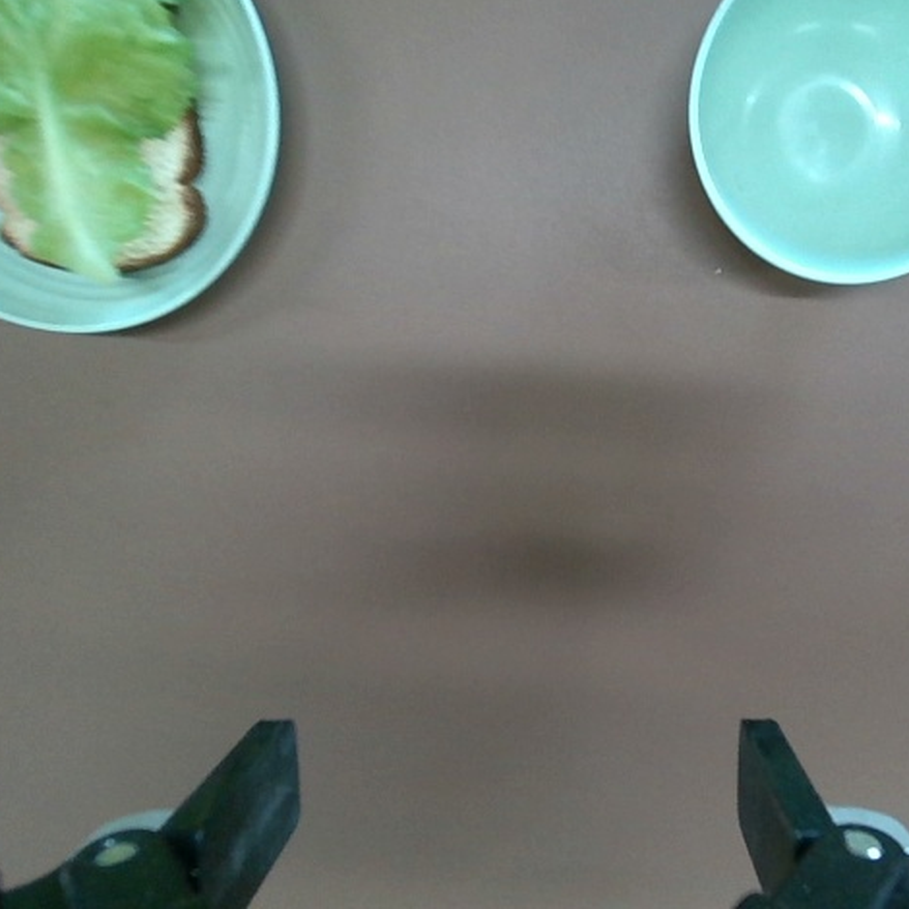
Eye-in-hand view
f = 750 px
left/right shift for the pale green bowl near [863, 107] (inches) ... 5.5 right
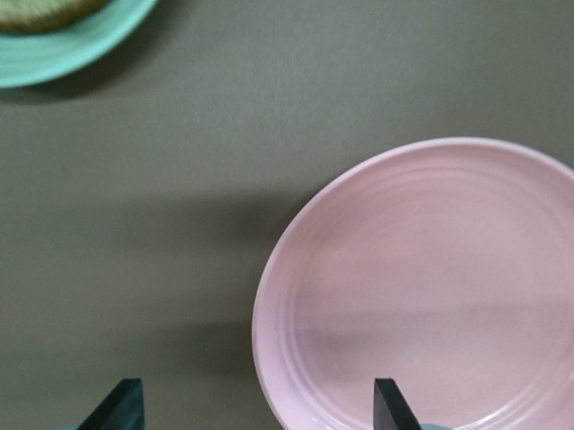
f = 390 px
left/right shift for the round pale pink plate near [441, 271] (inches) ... 3.8 right
